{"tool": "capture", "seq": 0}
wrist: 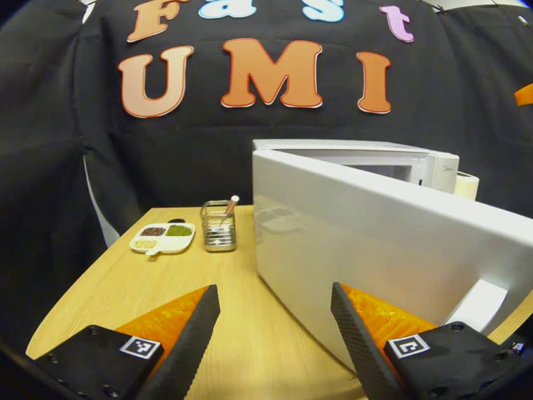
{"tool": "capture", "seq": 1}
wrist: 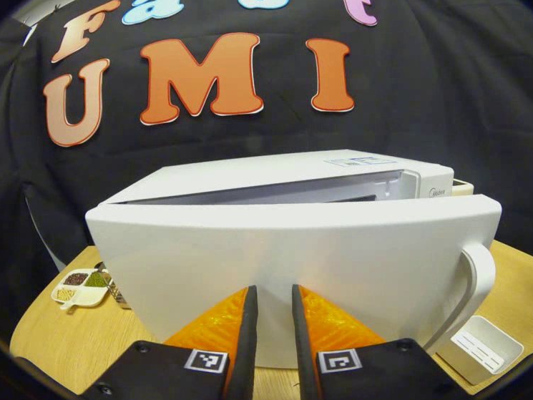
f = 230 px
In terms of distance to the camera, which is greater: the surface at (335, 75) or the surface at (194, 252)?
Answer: The surface at (335, 75).
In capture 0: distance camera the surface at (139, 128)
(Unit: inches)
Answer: 30.6 inches.
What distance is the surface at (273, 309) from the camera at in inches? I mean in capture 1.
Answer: 6.3 inches.
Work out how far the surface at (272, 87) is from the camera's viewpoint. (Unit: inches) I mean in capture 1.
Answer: 23.7 inches.
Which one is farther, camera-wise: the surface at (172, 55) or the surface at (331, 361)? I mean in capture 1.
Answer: The surface at (172, 55).
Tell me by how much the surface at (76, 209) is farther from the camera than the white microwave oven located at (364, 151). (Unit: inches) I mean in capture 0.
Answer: 14.1 inches.
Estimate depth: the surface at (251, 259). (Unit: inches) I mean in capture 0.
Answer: 19.2 inches.
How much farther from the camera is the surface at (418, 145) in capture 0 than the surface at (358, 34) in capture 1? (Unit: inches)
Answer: 9.5 inches.
